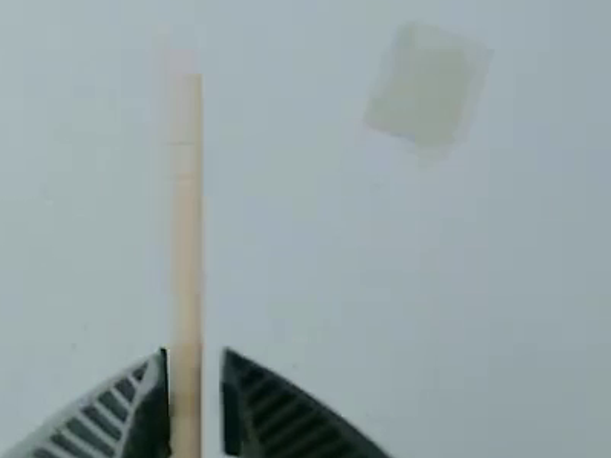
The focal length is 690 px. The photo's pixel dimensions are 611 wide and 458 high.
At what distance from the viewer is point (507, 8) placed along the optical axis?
39.2 cm

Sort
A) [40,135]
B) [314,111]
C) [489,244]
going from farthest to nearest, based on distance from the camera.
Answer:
[489,244], [314,111], [40,135]

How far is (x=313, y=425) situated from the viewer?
103 millimetres

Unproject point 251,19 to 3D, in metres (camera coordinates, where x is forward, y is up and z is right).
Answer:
(0.350, 0.105, -0.027)

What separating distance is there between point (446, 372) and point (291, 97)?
7.35 inches

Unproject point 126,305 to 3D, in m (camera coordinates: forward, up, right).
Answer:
(0.352, -0.040, -0.093)

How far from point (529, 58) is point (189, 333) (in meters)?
0.24

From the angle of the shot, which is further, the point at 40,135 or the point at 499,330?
the point at 499,330

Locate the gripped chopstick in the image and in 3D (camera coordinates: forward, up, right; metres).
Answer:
(186, 216), at (0.354, 0.006, -0.062)

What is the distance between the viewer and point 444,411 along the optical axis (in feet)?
1.38

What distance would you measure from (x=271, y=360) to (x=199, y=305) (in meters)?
0.05

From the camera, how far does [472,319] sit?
1.368 feet

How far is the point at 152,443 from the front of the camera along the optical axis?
0.366 feet

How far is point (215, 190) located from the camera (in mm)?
357

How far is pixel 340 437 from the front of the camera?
10.0 centimetres

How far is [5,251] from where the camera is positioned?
12.96 inches

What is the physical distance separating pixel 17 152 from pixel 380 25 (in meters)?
0.20
